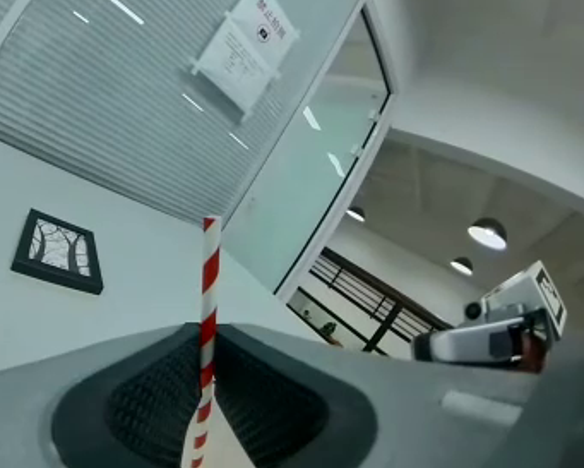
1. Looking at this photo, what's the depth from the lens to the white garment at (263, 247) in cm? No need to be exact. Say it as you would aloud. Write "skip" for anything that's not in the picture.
skip
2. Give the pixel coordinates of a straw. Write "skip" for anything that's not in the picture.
(208, 297)
